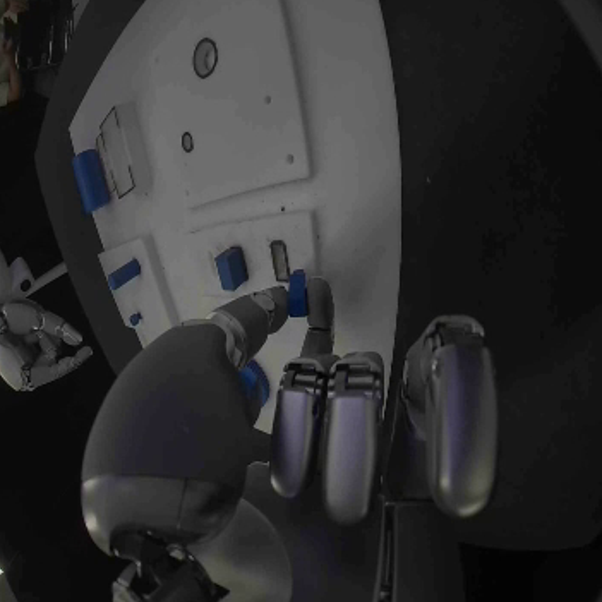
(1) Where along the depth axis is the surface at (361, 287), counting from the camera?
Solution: Around 15 cm
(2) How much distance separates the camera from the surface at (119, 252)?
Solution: Around 23 cm
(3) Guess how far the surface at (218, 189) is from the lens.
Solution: Around 15 cm
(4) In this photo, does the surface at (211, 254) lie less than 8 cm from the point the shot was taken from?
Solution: No
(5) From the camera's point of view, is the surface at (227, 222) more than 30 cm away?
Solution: No
